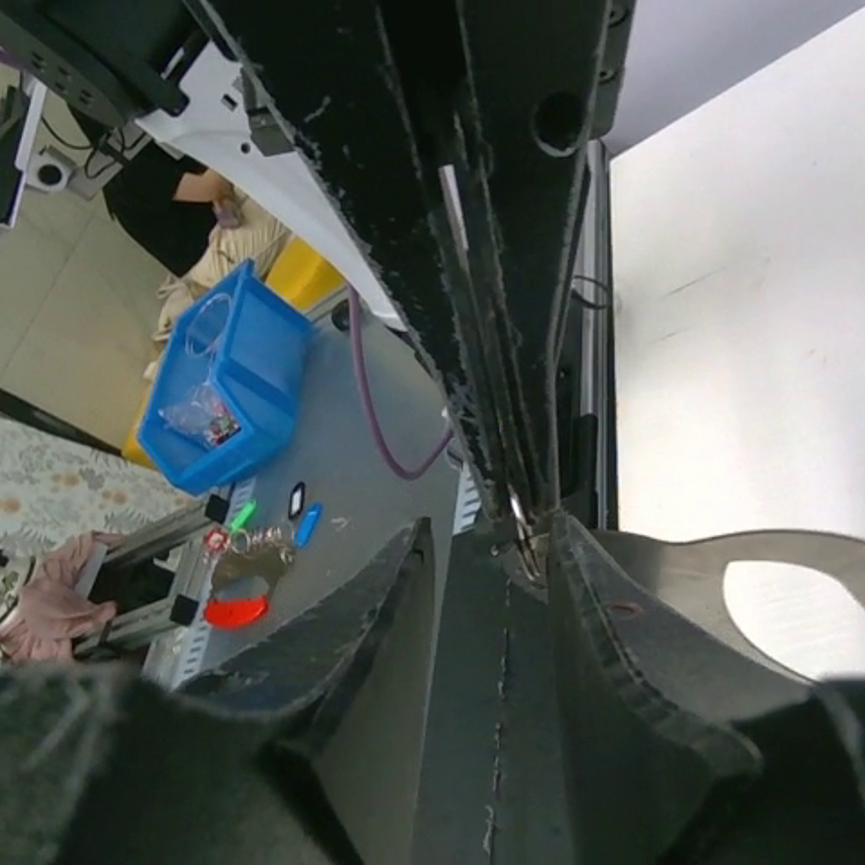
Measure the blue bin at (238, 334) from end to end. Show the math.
Actual span ≈ 25.4 cm
Edge pixels: (192, 492), (266, 289)
Span in the image = √((266 - 192)² + (492 - 289)²) = 216 px
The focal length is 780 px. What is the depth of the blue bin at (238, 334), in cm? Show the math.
Depth = focal length × actual span / span in the image = 780 × 25.4 / 216 = 91.7 cm
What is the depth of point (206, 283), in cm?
266.9
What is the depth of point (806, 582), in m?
0.401
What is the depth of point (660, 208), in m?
0.642
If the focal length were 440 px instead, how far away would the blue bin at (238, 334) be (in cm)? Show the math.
Depth = focal length × actual span / span in the image = 440 × 25.4 / 216 = 51.7 cm
